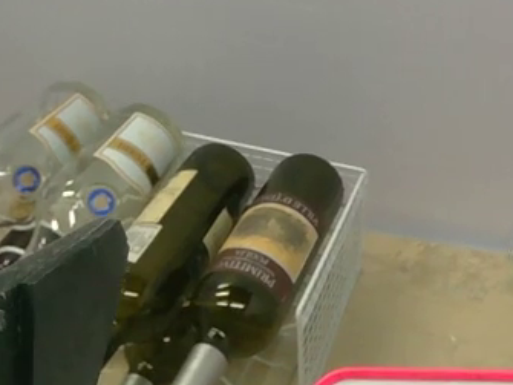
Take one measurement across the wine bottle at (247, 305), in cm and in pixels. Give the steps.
True span ≈ 6.9 cm
Opposite edges: (204, 276), (279, 327)
Span in pixels = √((279 − 204)² + (327 − 276)²) = 91 px
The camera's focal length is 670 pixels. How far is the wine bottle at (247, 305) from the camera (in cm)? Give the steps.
Distance = focal length × true span ÷ span in pixels = 670 × 6.9 ÷ 91 = 50.8 cm
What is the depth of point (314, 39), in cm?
69.2
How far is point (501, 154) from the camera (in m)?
0.725
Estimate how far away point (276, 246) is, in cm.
53.1
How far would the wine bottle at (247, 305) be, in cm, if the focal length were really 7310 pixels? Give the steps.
Distance = focal length × true span ÷ span in pixels = 7310 × 6.9 ÷ 91 = 554.3 cm
